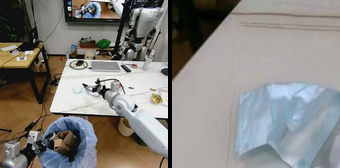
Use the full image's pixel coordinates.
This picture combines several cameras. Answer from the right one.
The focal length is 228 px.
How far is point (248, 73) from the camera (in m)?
0.361
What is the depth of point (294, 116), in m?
0.287
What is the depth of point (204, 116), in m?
0.331
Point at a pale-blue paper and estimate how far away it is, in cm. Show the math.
Position in the image: (288, 120)
Edge pixels: (238, 105), (328, 136)
Apparent size = √((328 - 238)² + (136 - 105)²) = 95 px
Actual size ≈ 11.7 cm
Depth = focal length · actual size / apparent size = 228 · 11.7 / 95 = 28.1 cm
